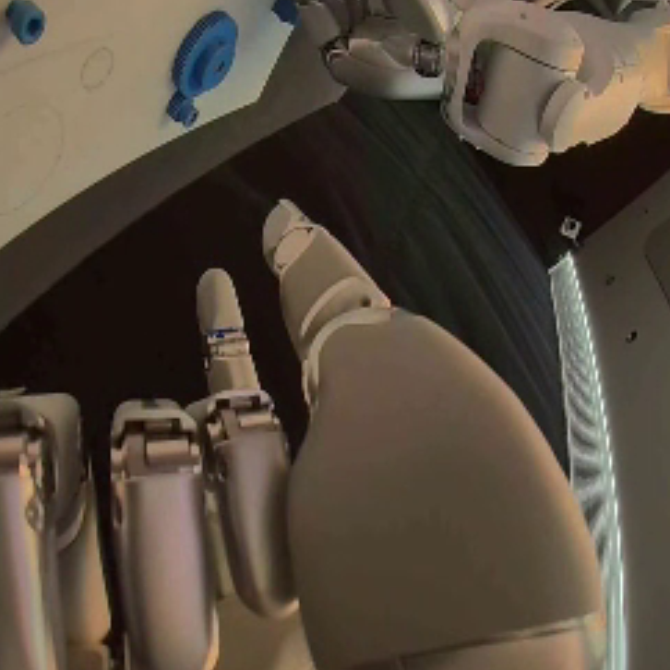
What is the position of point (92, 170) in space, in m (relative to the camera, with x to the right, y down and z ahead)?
(-0.181, -0.103, 0.236)

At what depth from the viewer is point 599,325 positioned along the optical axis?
2072 mm

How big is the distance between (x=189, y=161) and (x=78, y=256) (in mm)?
161

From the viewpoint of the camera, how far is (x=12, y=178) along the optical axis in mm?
161

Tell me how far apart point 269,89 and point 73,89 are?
33.7 cm

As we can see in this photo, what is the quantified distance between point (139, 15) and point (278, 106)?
1.253 ft

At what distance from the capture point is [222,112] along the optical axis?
0.37m

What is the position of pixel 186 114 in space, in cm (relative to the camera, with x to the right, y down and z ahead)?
(-12.1, -15.0, 27.8)

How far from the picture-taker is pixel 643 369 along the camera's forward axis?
160.4 centimetres

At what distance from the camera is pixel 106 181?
0.923ft

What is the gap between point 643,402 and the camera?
1497mm

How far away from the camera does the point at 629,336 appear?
1.81 metres

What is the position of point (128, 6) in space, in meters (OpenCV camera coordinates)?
(-0.114, -0.152, 0.163)

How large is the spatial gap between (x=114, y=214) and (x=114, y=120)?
0.13m

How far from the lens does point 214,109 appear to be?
0.35 meters

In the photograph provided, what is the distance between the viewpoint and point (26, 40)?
9.7 cm

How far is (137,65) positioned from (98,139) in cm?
5.1
